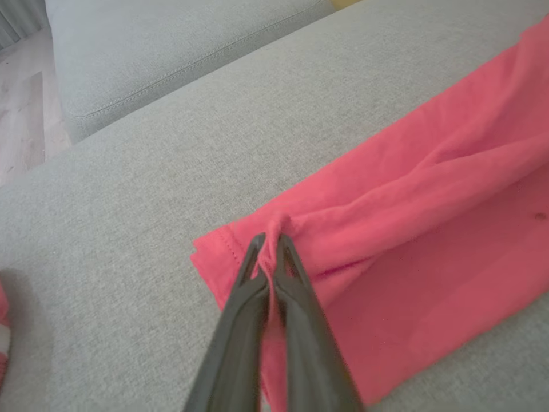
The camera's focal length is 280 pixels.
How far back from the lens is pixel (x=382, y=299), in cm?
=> 13.4 centimetres
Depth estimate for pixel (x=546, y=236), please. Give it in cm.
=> 13.8 centimetres
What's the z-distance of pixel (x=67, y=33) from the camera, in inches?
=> 27.7 inches
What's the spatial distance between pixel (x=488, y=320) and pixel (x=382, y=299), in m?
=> 0.047 metres
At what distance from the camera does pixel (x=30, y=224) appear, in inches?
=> 9.0 inches
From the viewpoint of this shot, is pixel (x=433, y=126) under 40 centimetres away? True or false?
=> True
